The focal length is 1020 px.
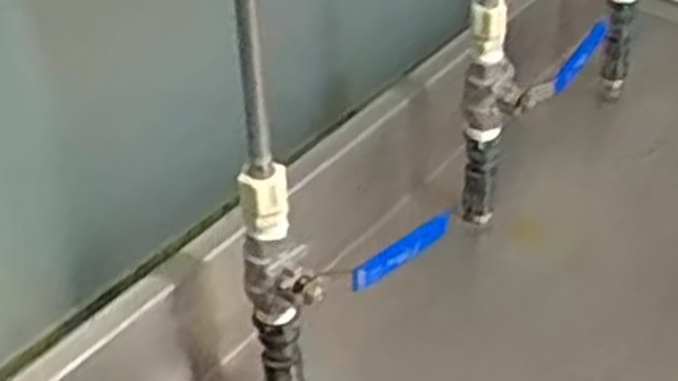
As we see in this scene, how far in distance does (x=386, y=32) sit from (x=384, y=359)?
0.41 meters

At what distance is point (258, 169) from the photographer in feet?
1.91

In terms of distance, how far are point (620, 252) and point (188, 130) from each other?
1.299ft

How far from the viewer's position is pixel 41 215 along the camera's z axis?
0.71 m

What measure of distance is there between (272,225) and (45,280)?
0.689 feet

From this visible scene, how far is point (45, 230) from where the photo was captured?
717 millimetres

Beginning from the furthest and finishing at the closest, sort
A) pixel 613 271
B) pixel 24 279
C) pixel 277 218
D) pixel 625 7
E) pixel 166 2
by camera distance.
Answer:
pixel 166 2 > pixel 625 7 > pixel 613 271 > pixel 24 279 > pixel 277 218

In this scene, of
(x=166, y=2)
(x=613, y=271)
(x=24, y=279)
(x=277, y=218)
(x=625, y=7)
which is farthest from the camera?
(x=166, y=2)

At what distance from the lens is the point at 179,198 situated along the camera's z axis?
97.2 centimetres

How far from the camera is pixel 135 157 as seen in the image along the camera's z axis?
0.95 meters

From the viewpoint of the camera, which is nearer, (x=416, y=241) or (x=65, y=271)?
(x=416, y=241)

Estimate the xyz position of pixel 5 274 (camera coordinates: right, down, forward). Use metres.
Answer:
(-0.219, 0.055, 0.692)

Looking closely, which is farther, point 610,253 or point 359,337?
point 610,253

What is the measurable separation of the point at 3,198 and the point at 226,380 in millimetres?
196

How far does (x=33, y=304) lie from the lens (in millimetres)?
714

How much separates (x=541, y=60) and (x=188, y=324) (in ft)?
1.69

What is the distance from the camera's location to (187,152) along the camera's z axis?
0.94 m

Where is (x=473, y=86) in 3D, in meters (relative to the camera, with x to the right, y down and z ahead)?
(0.102, -0.079, 0.771)

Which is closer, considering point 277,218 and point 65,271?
point 277,218

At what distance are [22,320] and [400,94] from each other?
329mm

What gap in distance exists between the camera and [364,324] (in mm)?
744

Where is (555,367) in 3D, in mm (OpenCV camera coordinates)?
(157, 129, 733)

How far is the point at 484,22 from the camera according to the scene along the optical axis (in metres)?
0.74
